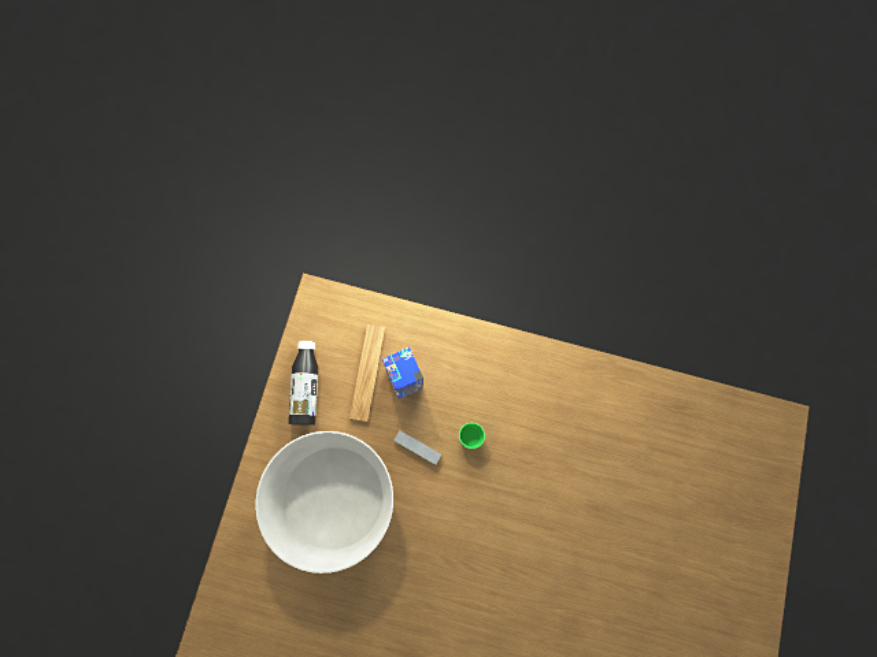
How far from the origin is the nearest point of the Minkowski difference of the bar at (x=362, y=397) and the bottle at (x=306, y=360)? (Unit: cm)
6 cm

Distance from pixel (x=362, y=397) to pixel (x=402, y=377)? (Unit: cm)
14 cm

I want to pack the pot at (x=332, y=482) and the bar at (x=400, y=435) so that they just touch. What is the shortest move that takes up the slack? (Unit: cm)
5 cm

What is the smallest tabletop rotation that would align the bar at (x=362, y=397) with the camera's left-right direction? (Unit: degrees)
81°

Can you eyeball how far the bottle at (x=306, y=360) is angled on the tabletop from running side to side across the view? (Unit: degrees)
89°

